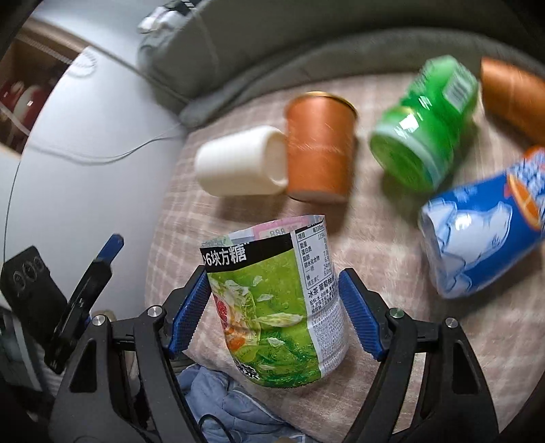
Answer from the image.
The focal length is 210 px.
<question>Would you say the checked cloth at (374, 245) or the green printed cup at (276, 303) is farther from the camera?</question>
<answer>The checked cloth.</answer>
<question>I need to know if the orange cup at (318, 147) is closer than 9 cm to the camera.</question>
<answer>No.</answer>
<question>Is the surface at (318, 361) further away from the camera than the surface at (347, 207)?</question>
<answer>No.</answer>
